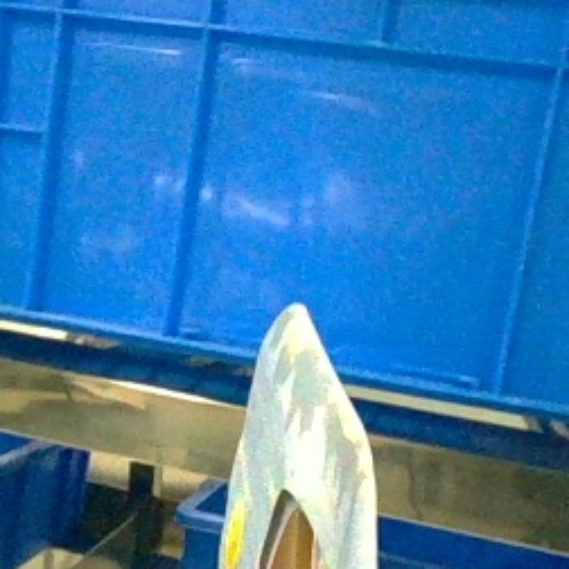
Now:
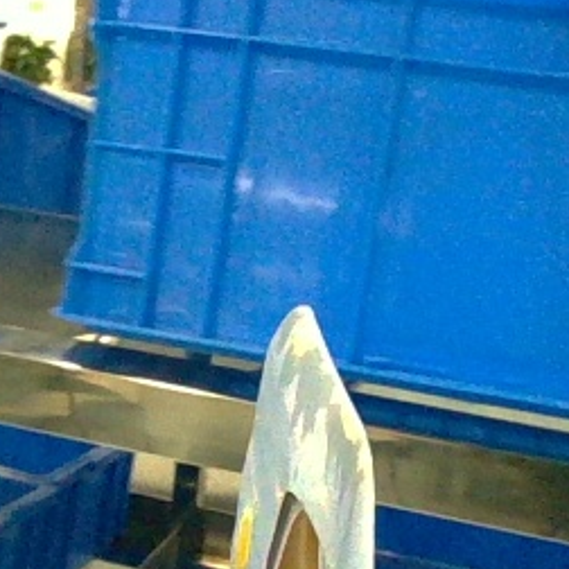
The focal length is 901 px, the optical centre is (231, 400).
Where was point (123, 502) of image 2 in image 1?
[80, 491]
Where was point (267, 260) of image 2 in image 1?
[90, 231]
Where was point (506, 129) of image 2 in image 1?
[313, 99]
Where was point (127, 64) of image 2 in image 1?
out of view
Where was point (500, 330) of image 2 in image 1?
[312, 301]
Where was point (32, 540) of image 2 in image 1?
out of view
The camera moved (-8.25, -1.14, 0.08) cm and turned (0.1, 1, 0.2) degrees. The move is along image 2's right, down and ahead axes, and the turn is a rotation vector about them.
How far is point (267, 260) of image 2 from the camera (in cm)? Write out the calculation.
In image 1: (90, 231)
Lens distortion: small
With the camera's turn undone = (90, 231) rotated by (-0.1, -1, -0.2) degrees = (73, 233)
Parallax in x = 73 - 267 = -194 px
Pixels from centre = 73 - 231 = -158 px
Depth = (focal length × move right - pixels from centre × move ahead) / parallax = (901 × (-8.25) - (-158) × 0.08) / (-194) = (-7433.25 - (-12.64)) / (-194) = -7420.61 / (-194) = 38.3 cm
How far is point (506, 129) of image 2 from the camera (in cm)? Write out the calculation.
In image 1: (313, 99)
Lens distortion: small
With the camera's turn undone = (313, 99) rotated by (-0.1, -1, -0.2) degrees = (296, 101)
Parallax in x = 296 - 506 = -210 px
Pixels from centre = 296 - 231 = 65 px
Depth = (focal length × move right - pixels from centre × move ahead) / parallax = (901 × (-8.25) - 65 × 0.08) / (-210) = (-7433.25 - 5.2) / (-210) = -7438.45 / (-210) = 35.4 cm
